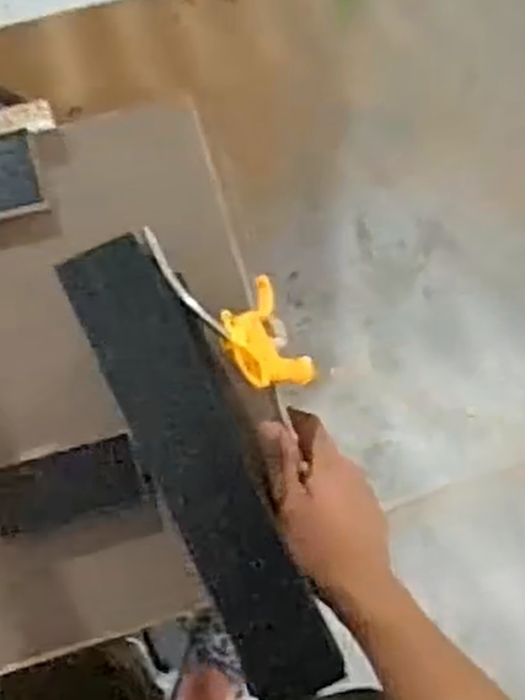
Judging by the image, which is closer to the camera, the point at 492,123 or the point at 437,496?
the point at 437,496

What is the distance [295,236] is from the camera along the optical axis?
5.136 feet

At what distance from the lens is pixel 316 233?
61.01 inches

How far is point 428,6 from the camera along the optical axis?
1.753m

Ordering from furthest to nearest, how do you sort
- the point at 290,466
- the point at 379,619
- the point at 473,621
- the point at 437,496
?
1. the point at 473,621
2. the point at 437,496
3. the point at 290,466
4. the point at 379,619

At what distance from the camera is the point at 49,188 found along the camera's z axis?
66.7 centimetres

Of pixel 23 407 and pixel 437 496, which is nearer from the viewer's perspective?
pixel 23 407

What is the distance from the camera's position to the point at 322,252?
154.5cm

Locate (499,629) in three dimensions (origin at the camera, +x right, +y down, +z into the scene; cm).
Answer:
(47.0, 55.3, 174.9)

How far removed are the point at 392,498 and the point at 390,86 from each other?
2.745 ft

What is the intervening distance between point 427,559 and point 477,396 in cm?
44.6

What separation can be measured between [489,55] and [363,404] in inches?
31.62

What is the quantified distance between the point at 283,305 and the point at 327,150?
283mm

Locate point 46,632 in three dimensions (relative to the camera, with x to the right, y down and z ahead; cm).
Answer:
(-15.9, 20.8, 65.0)

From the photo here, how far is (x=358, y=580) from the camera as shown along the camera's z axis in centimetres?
60.7

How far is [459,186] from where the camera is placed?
1.824 m

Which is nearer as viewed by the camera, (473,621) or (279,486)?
(279,486)

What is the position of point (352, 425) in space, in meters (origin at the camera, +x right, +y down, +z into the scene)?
(0.160, 0.133, 1.564)

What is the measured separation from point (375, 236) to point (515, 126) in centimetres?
55.2

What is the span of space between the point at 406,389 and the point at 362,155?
17.23 inches

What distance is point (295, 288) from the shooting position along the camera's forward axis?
1569mm

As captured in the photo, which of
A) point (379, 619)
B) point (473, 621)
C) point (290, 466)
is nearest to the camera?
point (379, 619)

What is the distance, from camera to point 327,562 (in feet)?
2.038
